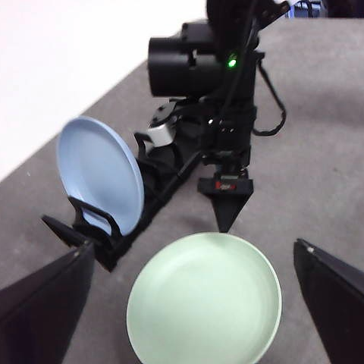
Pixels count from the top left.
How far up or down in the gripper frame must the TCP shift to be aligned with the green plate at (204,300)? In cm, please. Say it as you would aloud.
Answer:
Down: twenty-four centimetres
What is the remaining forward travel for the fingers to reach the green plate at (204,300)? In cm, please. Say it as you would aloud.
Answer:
Twenty-seven centimetres
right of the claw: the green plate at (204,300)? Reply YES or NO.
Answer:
YES
